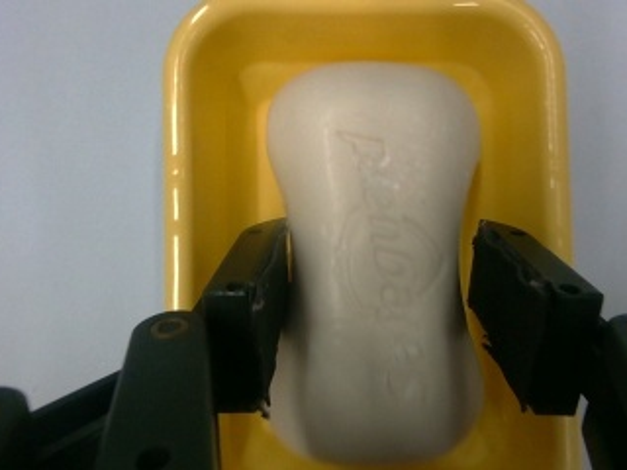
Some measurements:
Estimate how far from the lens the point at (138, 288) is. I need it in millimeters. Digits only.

132

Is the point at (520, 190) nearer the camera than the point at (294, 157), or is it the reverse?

point at (294, 157)

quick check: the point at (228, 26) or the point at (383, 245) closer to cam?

point at (383, 245)

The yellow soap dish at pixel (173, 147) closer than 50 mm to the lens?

no

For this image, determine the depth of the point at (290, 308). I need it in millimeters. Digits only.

84

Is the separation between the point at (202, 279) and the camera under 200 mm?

yes

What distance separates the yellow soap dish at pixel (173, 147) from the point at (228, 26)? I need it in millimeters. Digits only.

31

